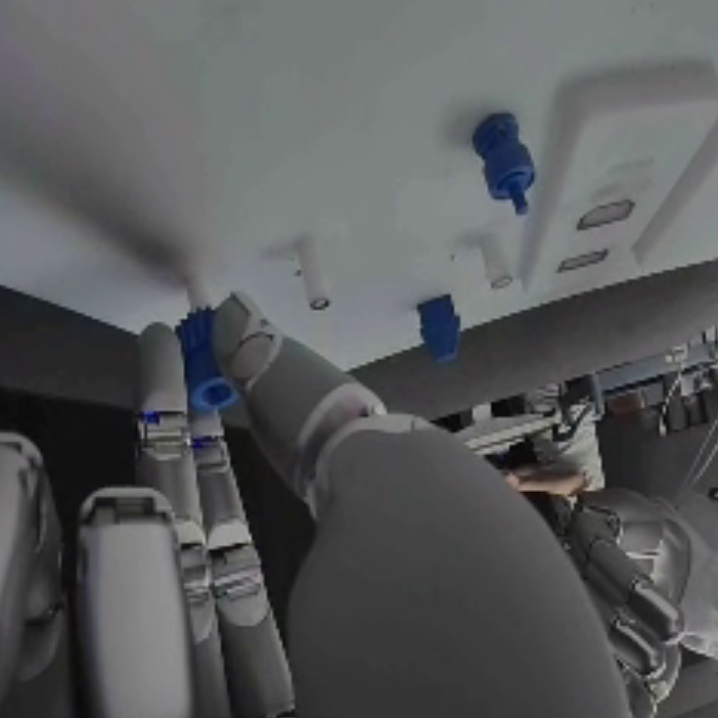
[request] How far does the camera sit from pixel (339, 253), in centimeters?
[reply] 15.1 centimeters.
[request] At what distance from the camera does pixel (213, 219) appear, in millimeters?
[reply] 114 millimeters.
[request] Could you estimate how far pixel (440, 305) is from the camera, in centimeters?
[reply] 20.6 centimeters.
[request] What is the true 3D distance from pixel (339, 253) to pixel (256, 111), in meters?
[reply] 0.067 meters.
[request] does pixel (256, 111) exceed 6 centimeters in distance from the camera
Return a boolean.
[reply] True
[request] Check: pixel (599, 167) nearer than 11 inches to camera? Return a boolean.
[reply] True
